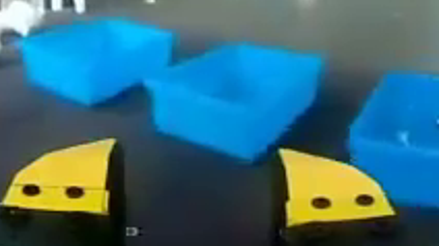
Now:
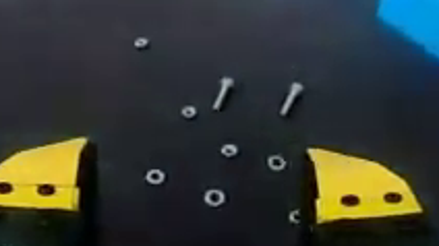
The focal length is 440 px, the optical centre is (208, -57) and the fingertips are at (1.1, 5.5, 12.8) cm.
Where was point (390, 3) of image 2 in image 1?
[162, 113]
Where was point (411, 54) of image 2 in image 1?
[189, 151]
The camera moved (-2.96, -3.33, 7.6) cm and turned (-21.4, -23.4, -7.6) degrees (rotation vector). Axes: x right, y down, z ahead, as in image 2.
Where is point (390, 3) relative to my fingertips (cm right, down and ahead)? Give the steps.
Match in image 1: (162, 113)
Lens distortion: too large to triangulate
Depth by eye: about 32.0 cm
Right of the camera: about 14.1 cm
Down from the camera: about 4.7 cm
From the fingertips = (right, down, depth) - fingertips = (14.1, 4.7, 32.0) - (1.1, 5.5, 12.8) = (13.0, -0.8, 19.2) cm
Would closing now pinch that exact spot? no
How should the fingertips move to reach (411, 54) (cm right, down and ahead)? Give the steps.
Match in image 1: (189, 151)
Lens distortion: too large to triangulate
Depth by eye: about 29.1 cm
Right of the camera: about 14.8 cm
Down from the camera: about 8.2 cm
From the fingertips = (right, down, depth) - fingertips = (14.8, 8.2, 29.1) - (1.1, 5.5, 12.8) = (13.7, 2.7, 16.3) cm
Would closing now pinch that exact spot? no
